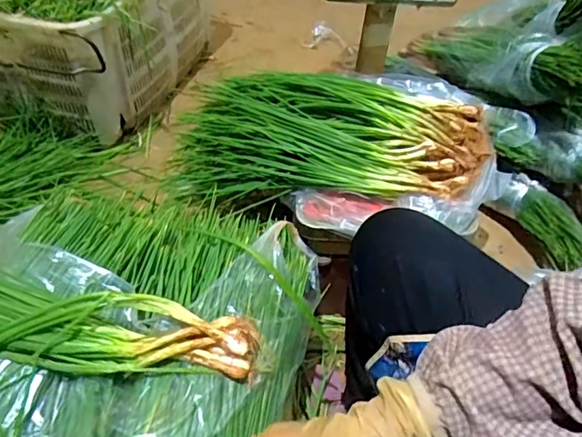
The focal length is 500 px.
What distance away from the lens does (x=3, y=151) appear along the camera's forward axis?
1.147m

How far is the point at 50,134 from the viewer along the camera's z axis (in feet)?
3.931

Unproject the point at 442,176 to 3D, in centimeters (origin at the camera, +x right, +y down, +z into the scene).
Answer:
(24.5, -6.8, 80.9)

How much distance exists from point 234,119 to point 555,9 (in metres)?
0.737

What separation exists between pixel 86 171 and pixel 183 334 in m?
0.776

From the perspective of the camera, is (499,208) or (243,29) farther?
(243,29)

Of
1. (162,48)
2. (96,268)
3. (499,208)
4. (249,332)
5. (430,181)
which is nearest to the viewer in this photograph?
(249,332)

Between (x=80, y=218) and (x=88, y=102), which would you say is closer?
(x=80, y=218)

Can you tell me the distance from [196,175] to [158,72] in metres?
0.497

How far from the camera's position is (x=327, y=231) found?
78.9 cm

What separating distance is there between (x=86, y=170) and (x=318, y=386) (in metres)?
0.745

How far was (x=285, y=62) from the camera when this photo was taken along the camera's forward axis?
5.429 ft

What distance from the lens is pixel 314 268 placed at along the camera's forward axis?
737mm

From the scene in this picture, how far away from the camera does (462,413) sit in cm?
36.4

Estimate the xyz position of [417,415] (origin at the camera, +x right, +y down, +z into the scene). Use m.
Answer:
(0.092, 0.144, 0.370)

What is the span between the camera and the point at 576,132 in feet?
3.333

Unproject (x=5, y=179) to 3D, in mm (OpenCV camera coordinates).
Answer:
(-622, -84, 1069)

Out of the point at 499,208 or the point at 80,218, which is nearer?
the point at 80,218

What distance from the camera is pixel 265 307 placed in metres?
0.596

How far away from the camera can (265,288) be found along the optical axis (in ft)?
1.994

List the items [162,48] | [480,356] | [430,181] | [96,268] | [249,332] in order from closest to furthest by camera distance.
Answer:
[480,356]
[249,332]
[96,268]
[430,181]
[162,48]

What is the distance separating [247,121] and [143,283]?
0.367 meters

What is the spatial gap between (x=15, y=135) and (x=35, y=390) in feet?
3.006
